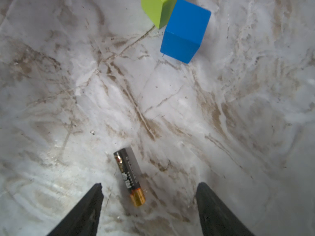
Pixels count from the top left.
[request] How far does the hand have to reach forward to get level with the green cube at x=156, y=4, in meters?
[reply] Roughly 0.082 meters.
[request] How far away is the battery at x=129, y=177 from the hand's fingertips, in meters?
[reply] About 0.022 meters from the battery at x=129, y=177.
